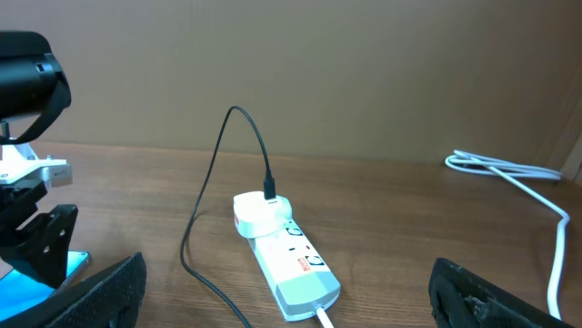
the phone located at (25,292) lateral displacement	left by 26 centimeters
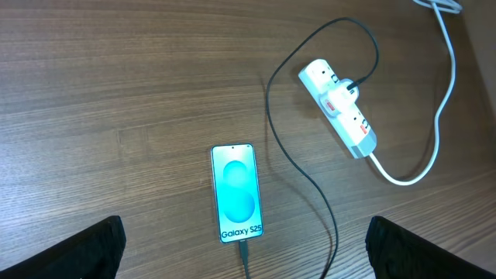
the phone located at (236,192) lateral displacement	left by 2 centimeters
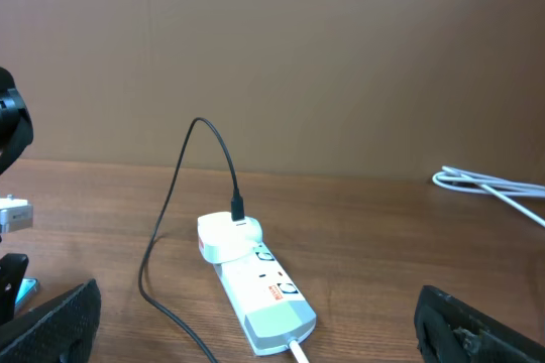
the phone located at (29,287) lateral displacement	left by 23 centimeters
